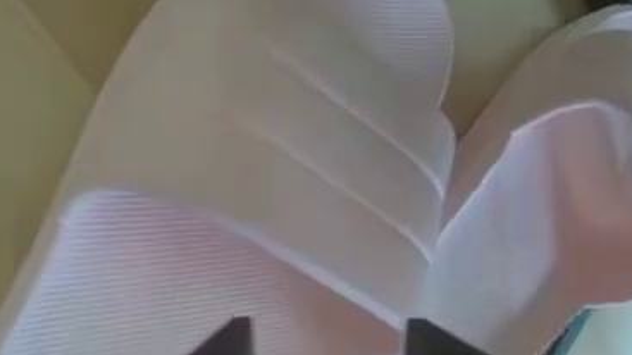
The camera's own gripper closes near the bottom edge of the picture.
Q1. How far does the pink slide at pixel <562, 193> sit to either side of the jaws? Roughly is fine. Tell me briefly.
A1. Roughly 11 cm to the right.

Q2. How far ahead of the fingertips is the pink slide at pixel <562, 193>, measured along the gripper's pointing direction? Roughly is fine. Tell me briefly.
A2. Still 15 cm.

